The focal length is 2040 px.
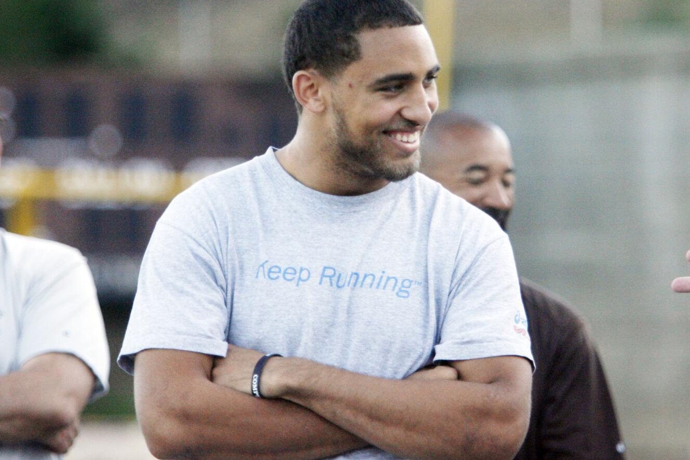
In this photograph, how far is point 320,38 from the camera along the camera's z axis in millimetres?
4460

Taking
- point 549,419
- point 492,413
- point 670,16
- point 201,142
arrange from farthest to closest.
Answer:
1. point 670,16
2. point 201,142
3. point 549,419
4. point 492,413

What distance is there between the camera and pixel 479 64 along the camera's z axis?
2082 cm

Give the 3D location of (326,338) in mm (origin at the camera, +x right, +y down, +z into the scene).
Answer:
(-37, 219, 4106)

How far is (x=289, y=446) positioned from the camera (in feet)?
13.0

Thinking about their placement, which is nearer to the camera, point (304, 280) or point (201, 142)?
point (304, 280)

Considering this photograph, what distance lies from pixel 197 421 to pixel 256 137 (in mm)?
15656

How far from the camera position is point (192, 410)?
399 cm

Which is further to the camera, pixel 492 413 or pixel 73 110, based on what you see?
pixel 73 110

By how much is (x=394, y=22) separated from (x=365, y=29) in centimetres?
7

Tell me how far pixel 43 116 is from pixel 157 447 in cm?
1617

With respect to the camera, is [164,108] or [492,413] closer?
[492,413]

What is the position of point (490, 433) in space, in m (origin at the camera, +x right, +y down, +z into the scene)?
(0.29, 0.40, 4.02)

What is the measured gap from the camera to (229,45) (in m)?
37.4

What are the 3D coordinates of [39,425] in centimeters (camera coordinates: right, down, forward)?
(-78, 50, 519)

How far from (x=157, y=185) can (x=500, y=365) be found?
15.6 m

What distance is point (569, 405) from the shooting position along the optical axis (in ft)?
17.7

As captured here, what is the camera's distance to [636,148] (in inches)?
750

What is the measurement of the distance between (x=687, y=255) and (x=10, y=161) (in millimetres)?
15515

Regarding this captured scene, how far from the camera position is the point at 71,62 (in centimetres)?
3091

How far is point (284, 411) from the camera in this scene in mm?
4005

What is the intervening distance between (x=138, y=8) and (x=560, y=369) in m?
33.7

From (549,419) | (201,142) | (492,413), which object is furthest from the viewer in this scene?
(201,142)
